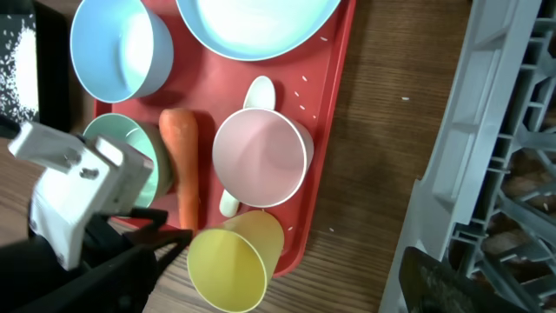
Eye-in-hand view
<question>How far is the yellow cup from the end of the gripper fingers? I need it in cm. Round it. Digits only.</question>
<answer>22</answer>
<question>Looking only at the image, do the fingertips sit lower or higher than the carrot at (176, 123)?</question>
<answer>lower</answer>
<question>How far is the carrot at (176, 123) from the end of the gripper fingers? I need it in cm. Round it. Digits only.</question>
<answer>23</answer>
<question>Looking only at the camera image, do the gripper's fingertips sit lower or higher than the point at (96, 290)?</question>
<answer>higher</answer>
